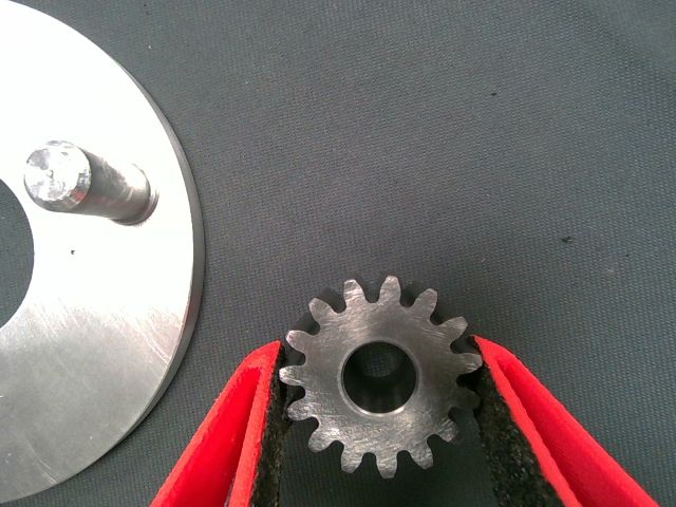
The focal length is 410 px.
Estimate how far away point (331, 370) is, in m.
0.084
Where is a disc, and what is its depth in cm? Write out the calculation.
Pixel: (95, 317)
Opposite edges: (102, 50), (102, 455)
Apparent size = 455 - 50 = 405 px
Actual size ≈ 10.6 cm
Depth = focal length * actual size / apparent size = 410 * 10.6 / 405 = 10.7 cm
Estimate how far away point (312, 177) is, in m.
0.108
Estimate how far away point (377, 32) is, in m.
0.107
